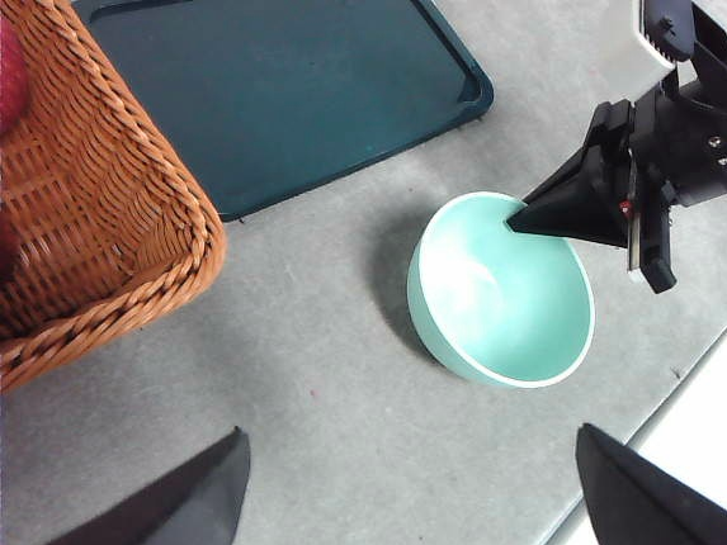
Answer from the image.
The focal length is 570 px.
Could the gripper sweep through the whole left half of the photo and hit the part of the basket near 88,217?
yes
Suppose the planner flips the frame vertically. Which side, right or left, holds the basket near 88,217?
left
